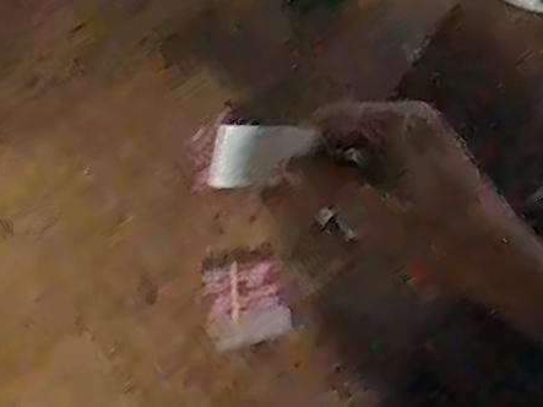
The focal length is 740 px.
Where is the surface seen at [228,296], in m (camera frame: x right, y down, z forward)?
(-0.029, 0.062, 0.495)

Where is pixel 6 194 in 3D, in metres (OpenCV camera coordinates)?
(-0.213, -0.007, 0.599)

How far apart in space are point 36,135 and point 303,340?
29.2 centimetres

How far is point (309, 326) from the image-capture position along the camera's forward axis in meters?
0.50

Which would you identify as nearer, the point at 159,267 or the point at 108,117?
the point at 159,267

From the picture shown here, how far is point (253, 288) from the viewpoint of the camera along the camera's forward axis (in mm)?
501

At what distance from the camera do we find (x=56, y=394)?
505 mm

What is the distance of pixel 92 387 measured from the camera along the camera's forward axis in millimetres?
504

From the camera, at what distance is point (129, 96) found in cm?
63.6

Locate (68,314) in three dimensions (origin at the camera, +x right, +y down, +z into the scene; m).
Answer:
(-0.145, 0.079, 0.532)

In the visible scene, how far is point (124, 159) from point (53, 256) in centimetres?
9.7

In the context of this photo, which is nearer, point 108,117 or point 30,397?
point 30,397

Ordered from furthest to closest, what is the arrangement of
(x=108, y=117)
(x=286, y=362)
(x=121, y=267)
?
(x=108, y=117)
(x=121, y=267)
(x=286, y=362)

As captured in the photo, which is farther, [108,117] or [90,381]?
[108,117]

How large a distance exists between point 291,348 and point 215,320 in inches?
2.12

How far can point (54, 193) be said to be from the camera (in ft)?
1.94

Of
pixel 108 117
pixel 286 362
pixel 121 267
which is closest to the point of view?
pixel 286 362

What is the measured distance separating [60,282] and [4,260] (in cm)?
5.3

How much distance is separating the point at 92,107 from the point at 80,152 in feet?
0.15

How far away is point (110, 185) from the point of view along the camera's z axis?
0.58 meters

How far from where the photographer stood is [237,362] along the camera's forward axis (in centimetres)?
48.4

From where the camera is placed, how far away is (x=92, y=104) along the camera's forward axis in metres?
0.63

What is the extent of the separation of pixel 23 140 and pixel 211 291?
23.8cm
